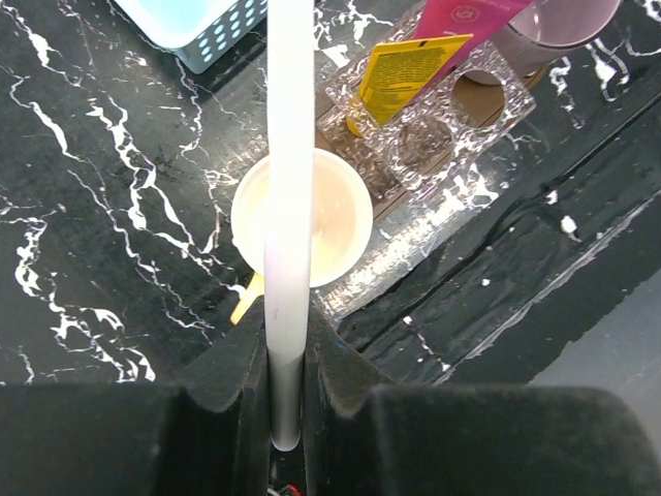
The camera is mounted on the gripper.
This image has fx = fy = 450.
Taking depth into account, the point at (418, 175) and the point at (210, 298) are 0.202 metres apart.
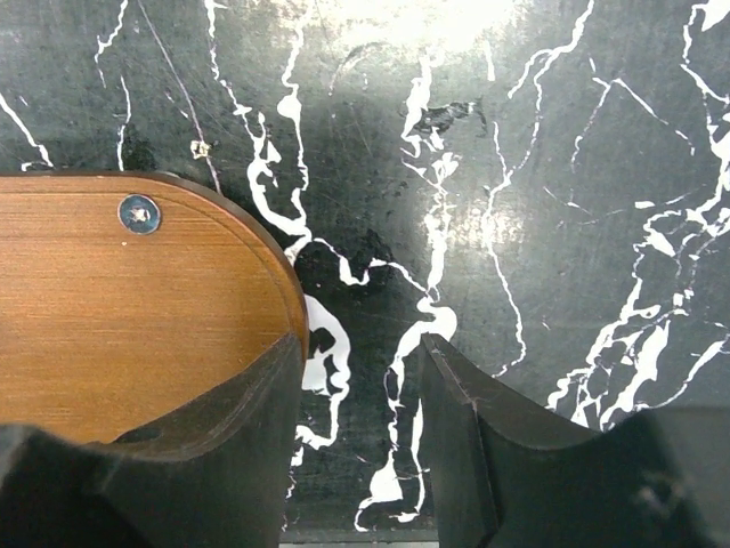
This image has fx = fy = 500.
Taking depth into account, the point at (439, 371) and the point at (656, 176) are 0.117 metres apart.
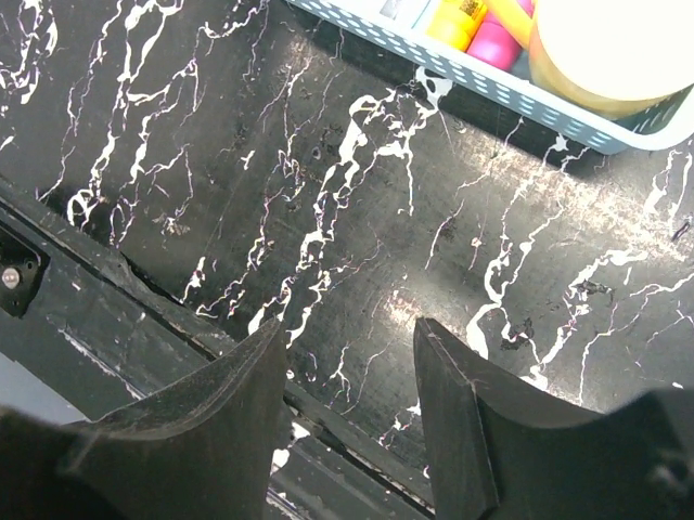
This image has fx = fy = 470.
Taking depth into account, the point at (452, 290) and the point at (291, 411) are 0.159 metres apart.
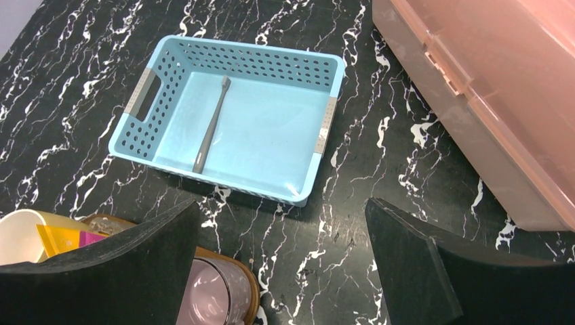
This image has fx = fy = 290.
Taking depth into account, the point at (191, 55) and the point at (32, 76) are 0.383 metres apart.
